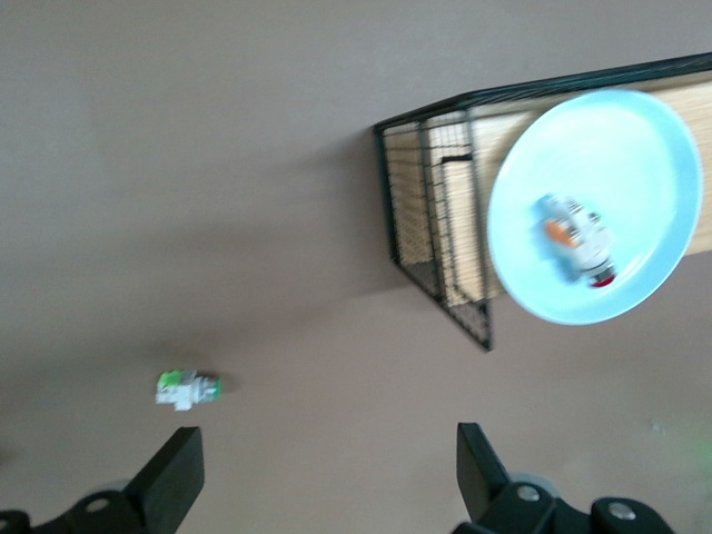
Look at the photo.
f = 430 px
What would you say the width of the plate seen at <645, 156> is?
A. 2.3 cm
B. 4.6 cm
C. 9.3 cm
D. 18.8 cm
D.

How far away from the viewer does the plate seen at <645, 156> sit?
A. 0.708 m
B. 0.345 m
B.

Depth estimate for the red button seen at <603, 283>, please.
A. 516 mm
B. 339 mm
B.

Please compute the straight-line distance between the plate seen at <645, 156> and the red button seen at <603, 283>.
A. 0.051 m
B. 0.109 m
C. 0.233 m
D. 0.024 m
B.

